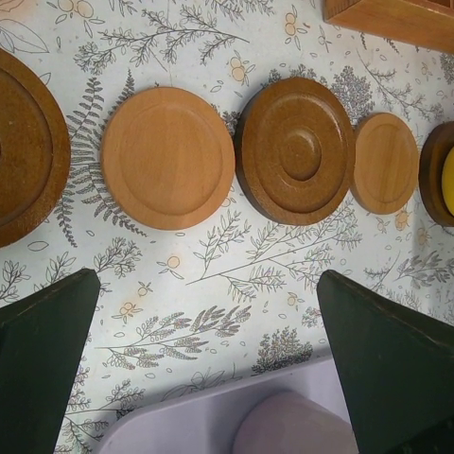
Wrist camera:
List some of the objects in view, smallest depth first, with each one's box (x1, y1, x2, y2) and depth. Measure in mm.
1. round wooden coaster: [101, 88, 235, 230], 233 mm
2. light purple plastic tray: [98, 357, 350, 454], 262 mm
3. round wooden coaster: [236, 78, 355, 225], 278 mm
4. round wooden coaster: [352, 114, 419, 215], 326 mm

